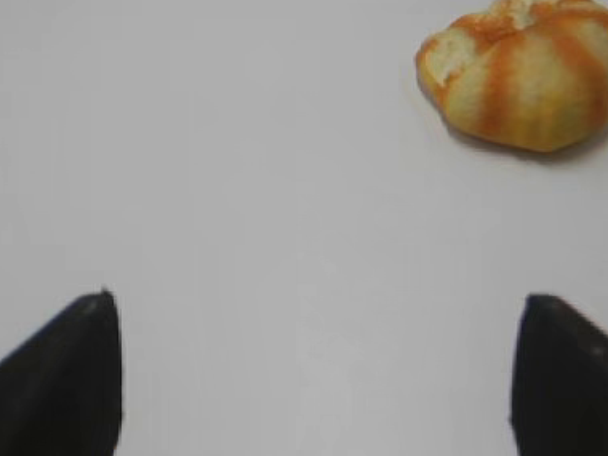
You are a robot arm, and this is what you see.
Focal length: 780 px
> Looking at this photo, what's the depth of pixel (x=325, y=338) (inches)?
14.3 inches.
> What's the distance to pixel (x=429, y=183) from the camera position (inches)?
15.9 inches.
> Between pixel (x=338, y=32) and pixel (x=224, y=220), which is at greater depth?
Pixel (x=338, y=32).
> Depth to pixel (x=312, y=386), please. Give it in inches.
13.8 inches.
